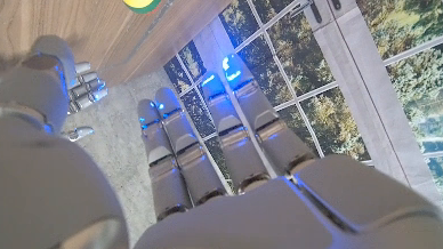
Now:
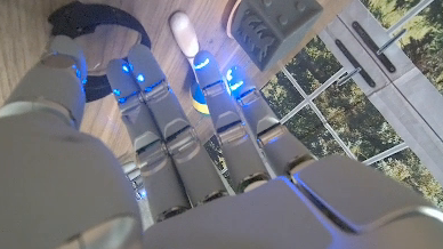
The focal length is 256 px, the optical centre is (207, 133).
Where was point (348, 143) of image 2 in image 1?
[291, 77]
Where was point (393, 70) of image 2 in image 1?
[338, 7]
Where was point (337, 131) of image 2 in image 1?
[283, 65]
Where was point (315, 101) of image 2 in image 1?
[269, 31]
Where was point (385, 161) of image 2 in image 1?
[317, 97]
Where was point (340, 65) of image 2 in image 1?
out of view
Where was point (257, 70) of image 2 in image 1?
out of view
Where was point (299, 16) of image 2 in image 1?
out of view
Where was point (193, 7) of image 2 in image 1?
out of view
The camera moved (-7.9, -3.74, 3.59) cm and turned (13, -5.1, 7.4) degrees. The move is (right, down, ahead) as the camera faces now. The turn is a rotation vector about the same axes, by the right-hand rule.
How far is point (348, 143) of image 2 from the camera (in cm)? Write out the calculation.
Match in image 1: (291, 77)
Lens distortion: small
With the camera's turn undone = (291, 77) rotated by (-13, 5.1, -7.4) degrees = (310, 123)
Shift in x = 310 - 348 = -38 px
Pixels from centre = 310 - 207 = 103 px
Depth = (focal length * move right - pixels from centre * move ahead) / shift = (256 * (-7.9) - 103 * 3.59) / (-38) = (-2022.4 - 369.77) / (-38) = -2392.17 / (-38) = 63.0 cm
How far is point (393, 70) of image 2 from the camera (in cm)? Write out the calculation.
Match in image 1: (338, 7)
Lens distortion: small, but non-square pixels can throw off triangulation
Estimated depth ≈ 51.4 cm
